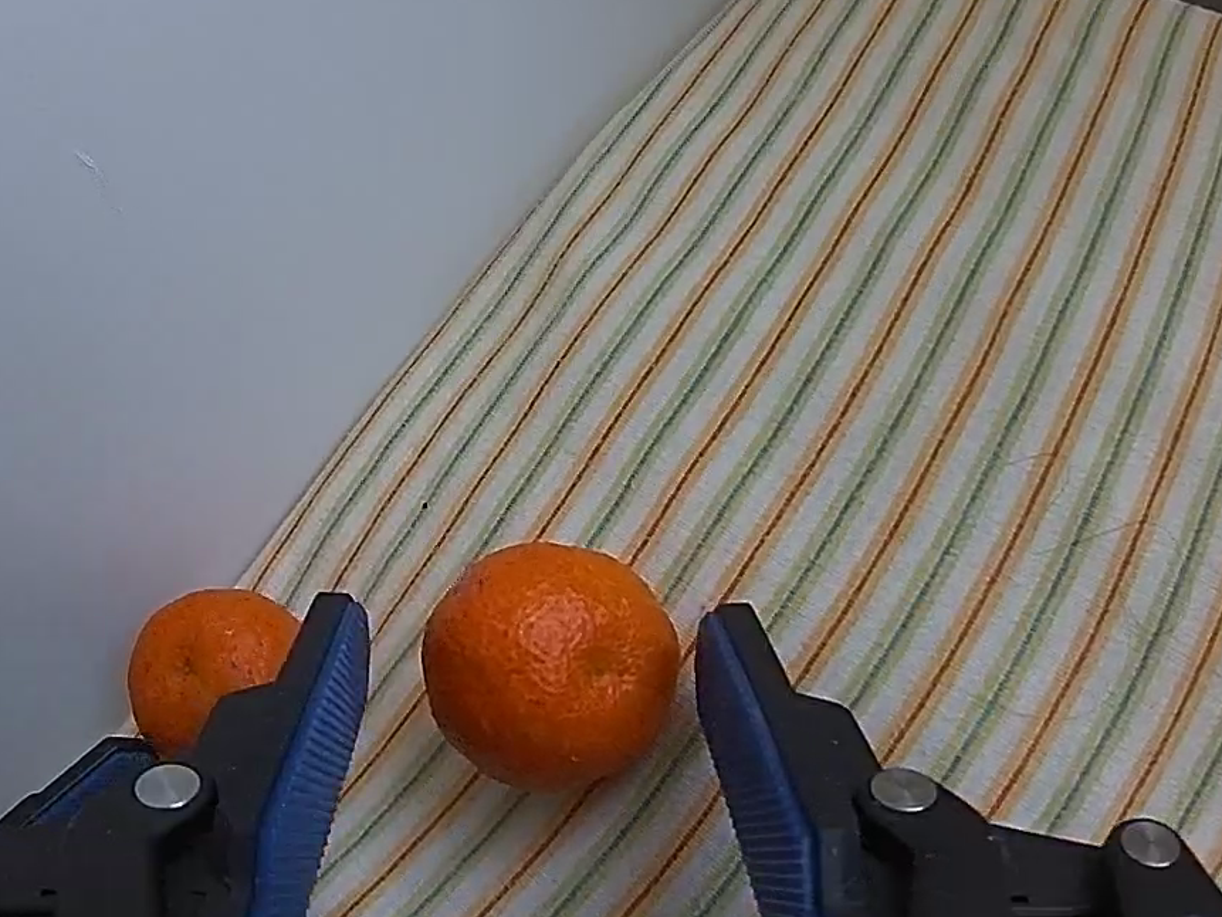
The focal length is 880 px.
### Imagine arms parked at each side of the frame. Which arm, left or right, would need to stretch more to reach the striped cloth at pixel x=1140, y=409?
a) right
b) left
b

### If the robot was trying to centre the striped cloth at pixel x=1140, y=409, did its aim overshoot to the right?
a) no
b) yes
a

